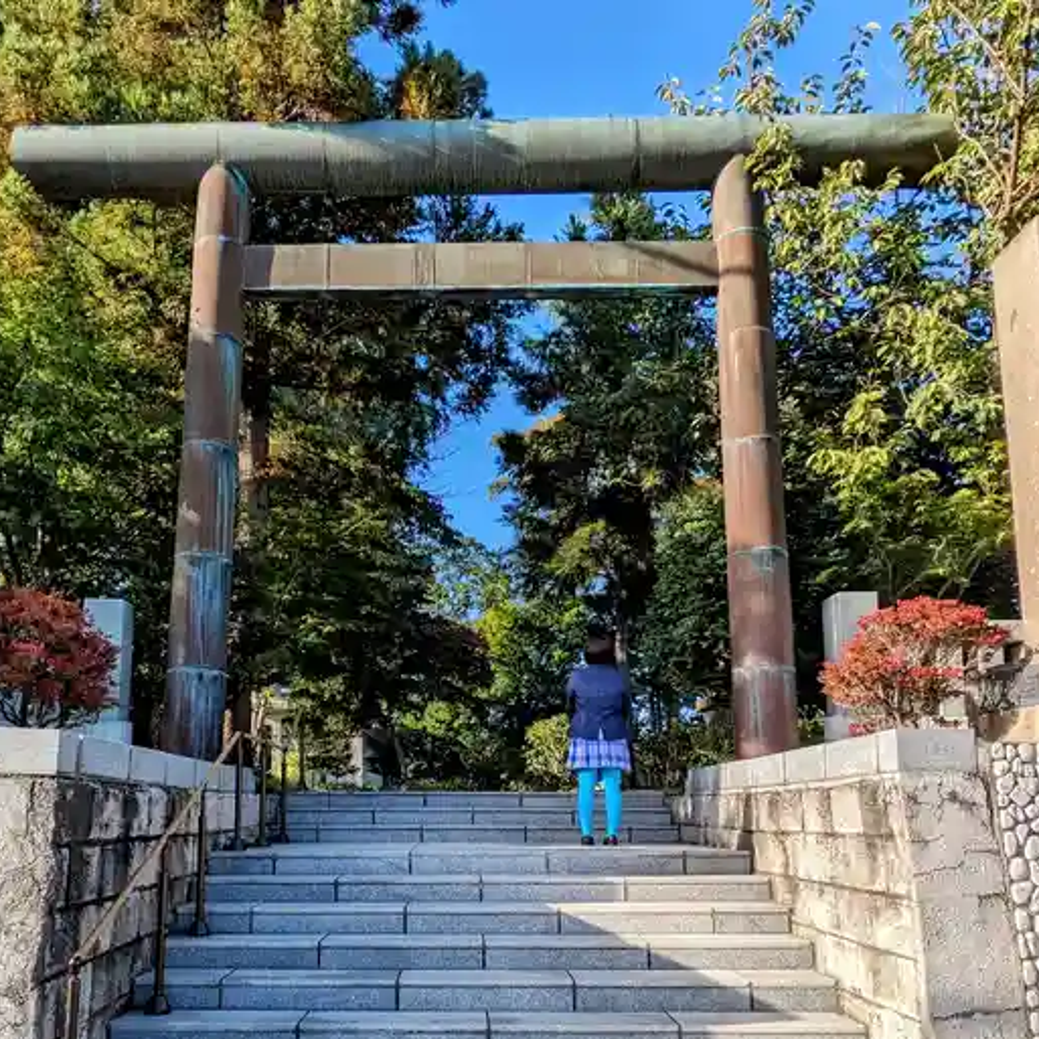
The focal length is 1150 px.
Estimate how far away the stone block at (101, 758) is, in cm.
522.7
